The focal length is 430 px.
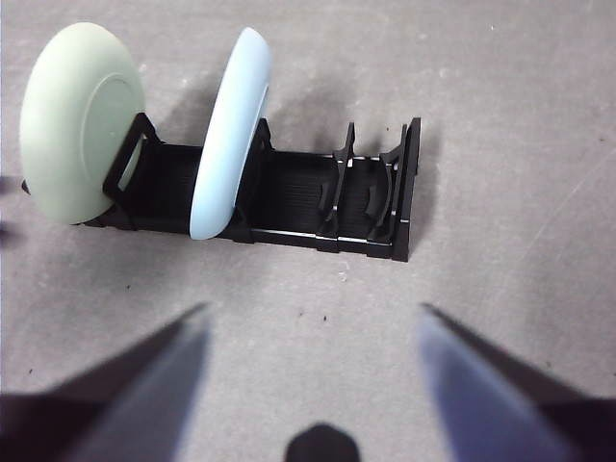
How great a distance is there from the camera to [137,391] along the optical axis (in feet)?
0.275

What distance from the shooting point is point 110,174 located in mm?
448

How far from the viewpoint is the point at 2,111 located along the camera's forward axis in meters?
0.637

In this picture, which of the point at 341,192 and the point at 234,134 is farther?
the point at 341,192

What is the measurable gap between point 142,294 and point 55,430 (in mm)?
427

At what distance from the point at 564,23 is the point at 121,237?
61.0 centimetres

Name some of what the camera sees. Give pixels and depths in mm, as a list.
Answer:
- green plate [83, 120]: 382 mm

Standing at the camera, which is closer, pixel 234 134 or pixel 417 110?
pixel 234 134

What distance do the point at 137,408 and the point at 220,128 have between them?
25.6 cm

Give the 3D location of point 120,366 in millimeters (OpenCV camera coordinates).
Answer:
(-40, 28, 89)

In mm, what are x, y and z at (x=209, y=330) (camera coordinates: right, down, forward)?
(-106, 100, 431)

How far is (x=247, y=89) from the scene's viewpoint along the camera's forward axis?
0.330 metres

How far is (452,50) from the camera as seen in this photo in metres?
0.565

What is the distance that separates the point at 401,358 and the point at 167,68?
20.30 inches

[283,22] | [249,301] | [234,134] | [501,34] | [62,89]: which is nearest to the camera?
[234,134]

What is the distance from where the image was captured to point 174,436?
4.08 inches

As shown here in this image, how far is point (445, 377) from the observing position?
11.0 cm

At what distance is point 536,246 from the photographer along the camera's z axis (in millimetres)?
422
